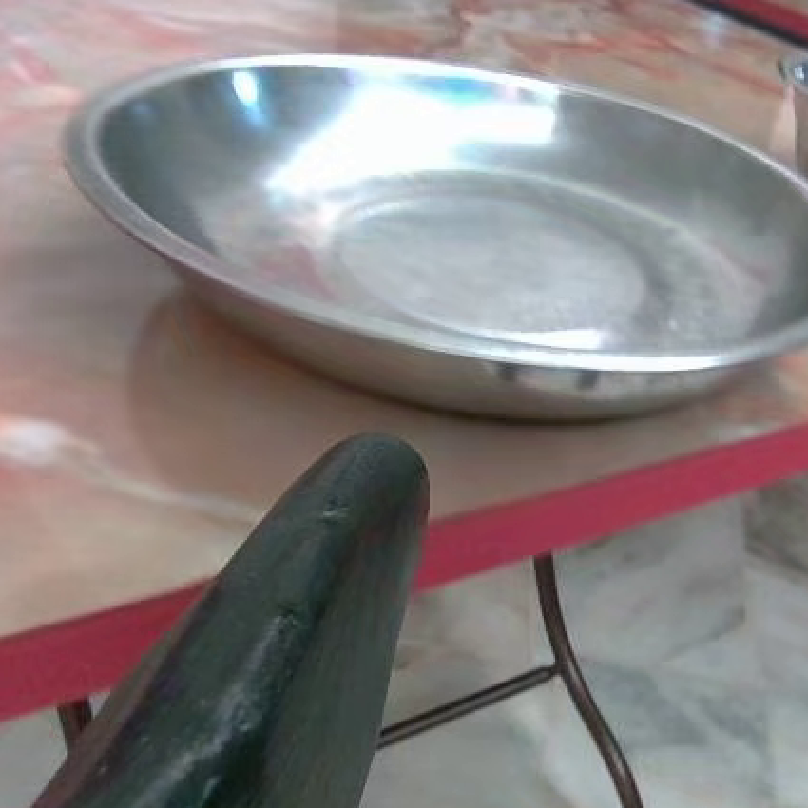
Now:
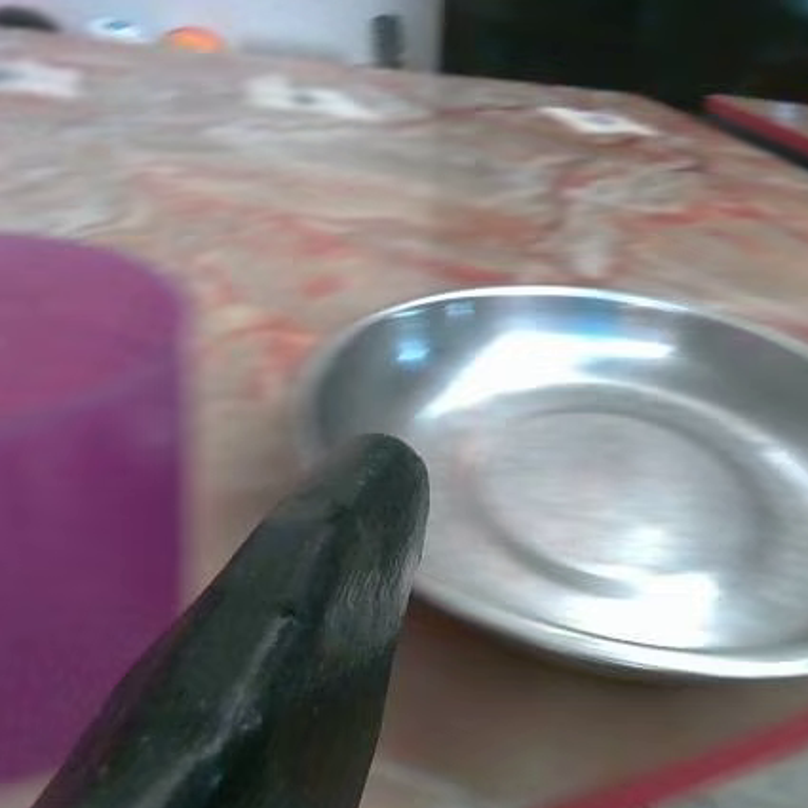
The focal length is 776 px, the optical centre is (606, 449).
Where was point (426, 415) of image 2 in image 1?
[273, 185]
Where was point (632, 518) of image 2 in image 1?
[510, 284]
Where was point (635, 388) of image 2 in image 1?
[519, 176]
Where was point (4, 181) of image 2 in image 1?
out of view
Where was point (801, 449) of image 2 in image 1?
[701, 226]
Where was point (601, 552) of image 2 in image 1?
[475, 310]
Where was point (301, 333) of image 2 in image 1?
hidden
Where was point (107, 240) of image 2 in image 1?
out of view
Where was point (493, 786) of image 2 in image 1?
hidden
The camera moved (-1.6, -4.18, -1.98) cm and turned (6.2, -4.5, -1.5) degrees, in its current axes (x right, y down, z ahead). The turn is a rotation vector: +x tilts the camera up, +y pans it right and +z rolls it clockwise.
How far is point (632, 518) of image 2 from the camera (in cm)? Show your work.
Match in image 1: (510, 284)
Lens distortion: small
With the camera's turn undone = (510, 284) rotated by (-6.2, 4.5, 1.5) degrees = (576, 369)
Disparity in y = 369 - 518 = -149 px
Pixels from centre = 369 - 449 = -80 px
Depth = (focal length × move down - pixels from centre × move ahead) / disparity = (776 × (-4.18) - (-80) × (-1.98)) / (-149) = (-3243.68 - 158.4) / (-149) = -3402.08 / (-149) = 22.8 cm
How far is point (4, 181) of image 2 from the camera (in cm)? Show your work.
Match in image 1: out of view, so can't triangulate
Depth by eye ≈ 39.0 cm
